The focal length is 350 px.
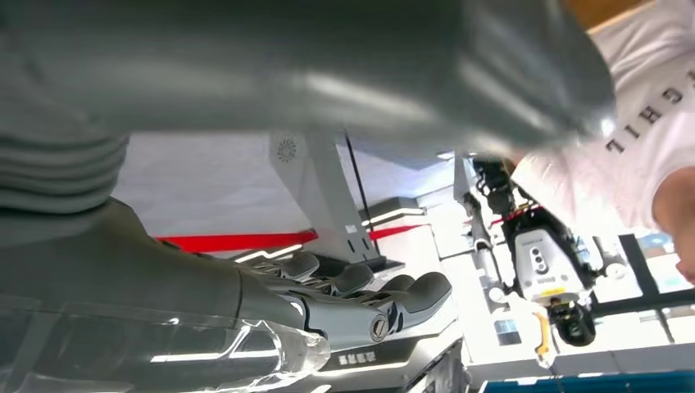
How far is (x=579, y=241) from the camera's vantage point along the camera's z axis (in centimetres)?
179.9

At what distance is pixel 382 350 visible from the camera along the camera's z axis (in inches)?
160.14

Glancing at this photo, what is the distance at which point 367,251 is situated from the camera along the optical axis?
126.2 cm
